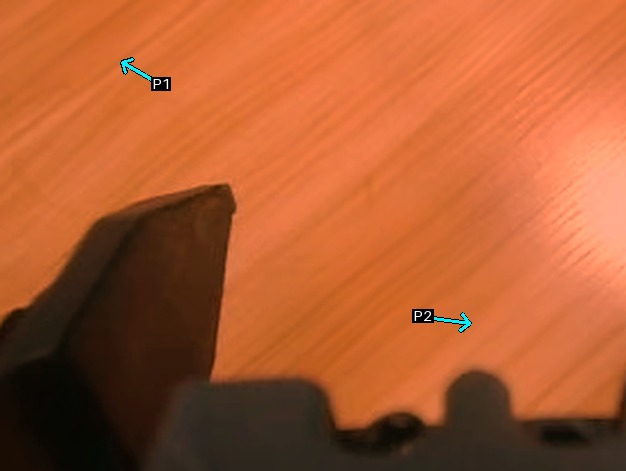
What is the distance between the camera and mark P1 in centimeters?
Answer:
28.5
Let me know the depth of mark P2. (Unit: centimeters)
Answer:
26.3
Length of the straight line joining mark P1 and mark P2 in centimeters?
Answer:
17.2
